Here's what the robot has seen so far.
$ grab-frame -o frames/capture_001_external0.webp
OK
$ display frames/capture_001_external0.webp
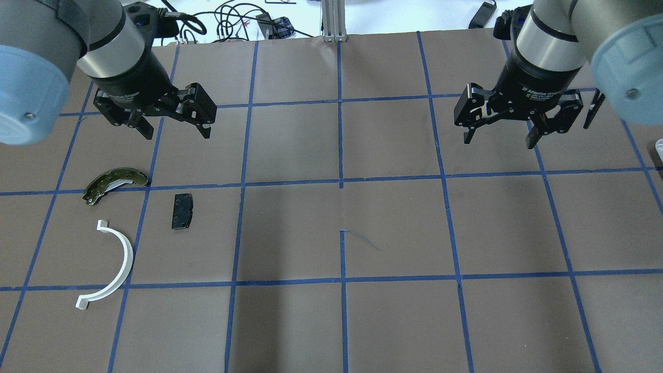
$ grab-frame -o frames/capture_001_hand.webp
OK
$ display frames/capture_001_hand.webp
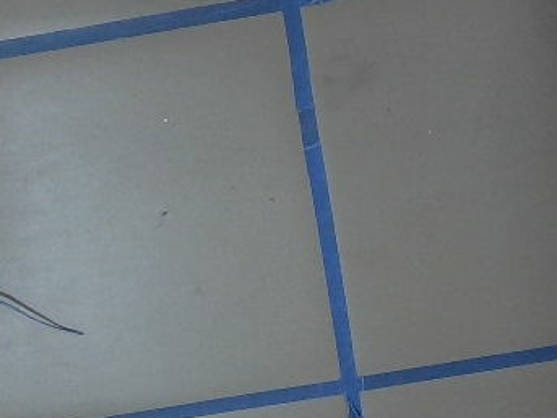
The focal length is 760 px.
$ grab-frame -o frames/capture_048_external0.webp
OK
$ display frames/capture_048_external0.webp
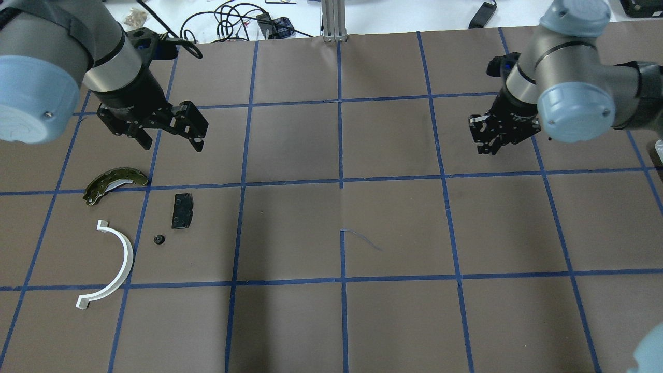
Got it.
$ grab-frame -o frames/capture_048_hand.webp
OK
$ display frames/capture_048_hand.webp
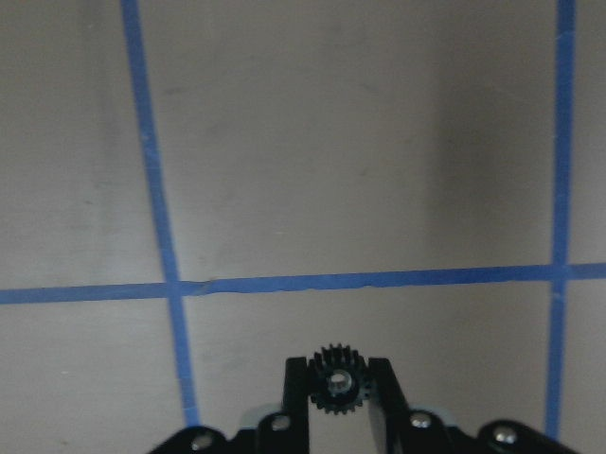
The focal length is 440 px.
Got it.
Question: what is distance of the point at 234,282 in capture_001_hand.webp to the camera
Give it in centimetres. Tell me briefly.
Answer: About 46.4 cm from the camera.

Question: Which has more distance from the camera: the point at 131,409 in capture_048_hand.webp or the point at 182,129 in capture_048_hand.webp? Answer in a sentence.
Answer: The point at 131,409 in capture_048_hand.webp is further away.

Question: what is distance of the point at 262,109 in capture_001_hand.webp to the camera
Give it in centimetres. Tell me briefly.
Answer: 43.7 cm from the camera.

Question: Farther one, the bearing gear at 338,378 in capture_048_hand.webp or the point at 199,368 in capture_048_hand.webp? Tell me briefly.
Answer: Farther: the point at 199,368 in capture_048_hand.webp

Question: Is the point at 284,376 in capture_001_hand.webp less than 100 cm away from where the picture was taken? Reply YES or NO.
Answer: YES

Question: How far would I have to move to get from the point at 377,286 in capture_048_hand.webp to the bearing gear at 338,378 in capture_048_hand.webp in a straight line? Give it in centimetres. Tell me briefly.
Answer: Looks like 13.7 cm.

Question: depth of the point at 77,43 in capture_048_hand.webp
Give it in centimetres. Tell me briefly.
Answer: Approximately 25.1 cm.

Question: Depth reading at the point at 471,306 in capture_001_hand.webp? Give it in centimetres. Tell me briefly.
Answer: Somewhere near 46.6 cm.

